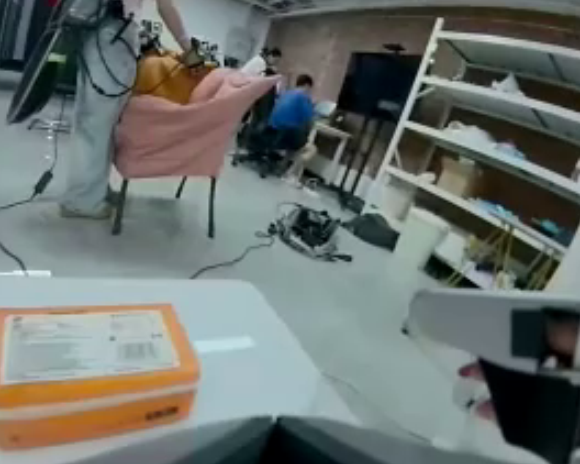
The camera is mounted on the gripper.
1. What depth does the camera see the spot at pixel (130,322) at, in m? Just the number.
0.24
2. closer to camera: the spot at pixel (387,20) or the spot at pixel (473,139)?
spot at pixel (473,139)
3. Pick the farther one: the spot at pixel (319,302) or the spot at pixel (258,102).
spot at pixel (258,102)
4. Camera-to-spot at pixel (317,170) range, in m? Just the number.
4.33
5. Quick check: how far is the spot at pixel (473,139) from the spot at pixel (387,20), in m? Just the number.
2.45
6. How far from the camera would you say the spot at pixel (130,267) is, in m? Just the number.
1.17
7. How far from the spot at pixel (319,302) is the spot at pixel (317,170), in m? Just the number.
3.12
